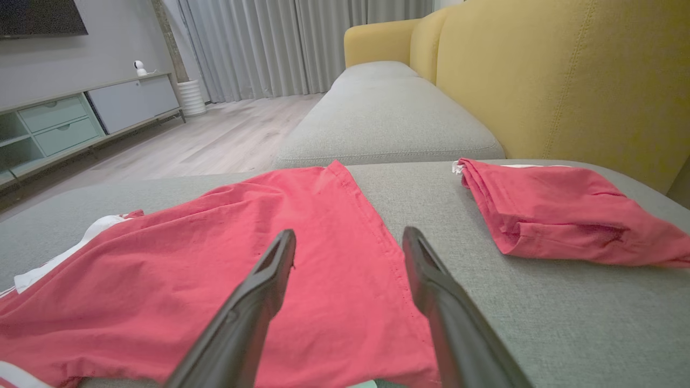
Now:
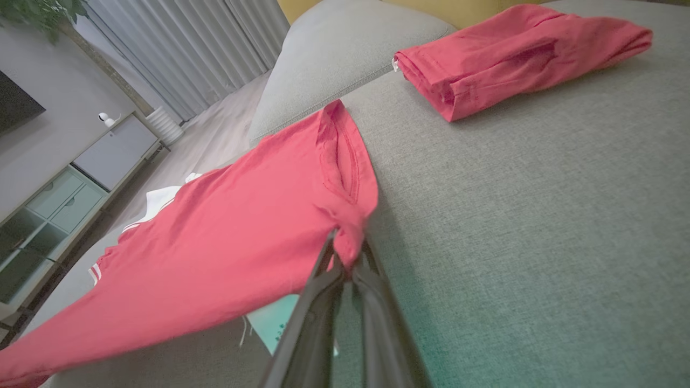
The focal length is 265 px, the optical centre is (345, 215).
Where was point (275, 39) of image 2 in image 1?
[326, 71]
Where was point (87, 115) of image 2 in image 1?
[123, 56]
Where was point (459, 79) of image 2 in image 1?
[529, 222]
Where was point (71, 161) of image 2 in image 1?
[85, 91]
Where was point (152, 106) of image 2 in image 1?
[189, 77]
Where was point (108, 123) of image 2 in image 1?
[140, 72]
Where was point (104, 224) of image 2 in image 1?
[84, 162]
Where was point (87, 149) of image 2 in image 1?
[107, 86]
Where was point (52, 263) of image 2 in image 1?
[12, 177]
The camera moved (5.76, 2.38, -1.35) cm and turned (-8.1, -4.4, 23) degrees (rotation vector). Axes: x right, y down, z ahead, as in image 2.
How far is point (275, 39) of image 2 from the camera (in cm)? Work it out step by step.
In image 1: (326, 71)
Lens distortion: small
With the camera's turn undone = (326, 71) rotated by (8.1, 4.4, -23) degrees = (278, 38)
Shift in x = 278 - 275 = 3 px, too small to triangulate
Estimated depth ~ 317.0 cm
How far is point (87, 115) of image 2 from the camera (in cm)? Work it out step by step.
In image 1: (123, 56)
Lens distortion: too large to triangulate
Estimated depth ~ 239.8 cm
